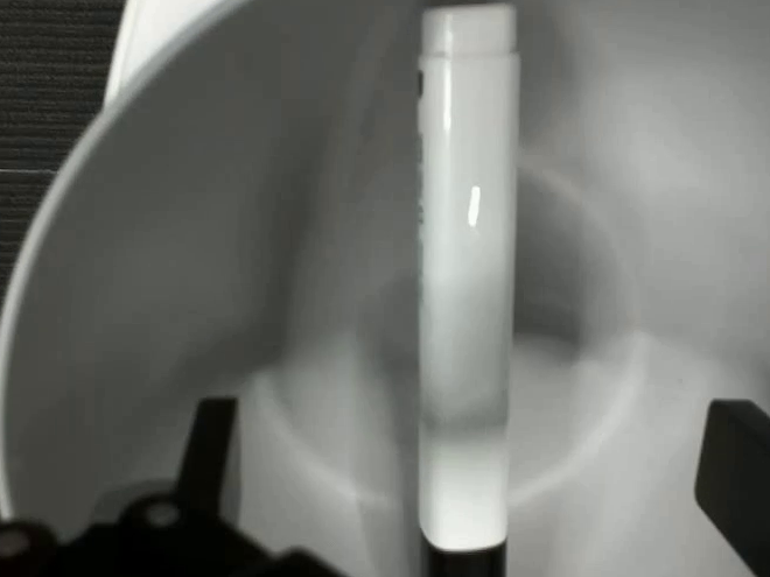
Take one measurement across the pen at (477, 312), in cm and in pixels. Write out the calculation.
Actual size ≈ 1.9 cm
Opposite edges: (419, 311), (512, 313)
Size in pixels = √((512 - 419)² + (313 - 311)²) = 93 px
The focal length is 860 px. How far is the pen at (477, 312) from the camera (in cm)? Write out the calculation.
Distance = focal length · actual size / size in pixels = 860 · 1.9 / 93 = 17.6 cm
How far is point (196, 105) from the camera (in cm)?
13.3
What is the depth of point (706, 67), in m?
0.157
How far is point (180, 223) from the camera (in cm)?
15.9
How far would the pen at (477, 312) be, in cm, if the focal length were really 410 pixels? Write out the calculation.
Distance = focal length · actual size / size in pixels = 410 · 1.9 / 93 = 8.4 cm
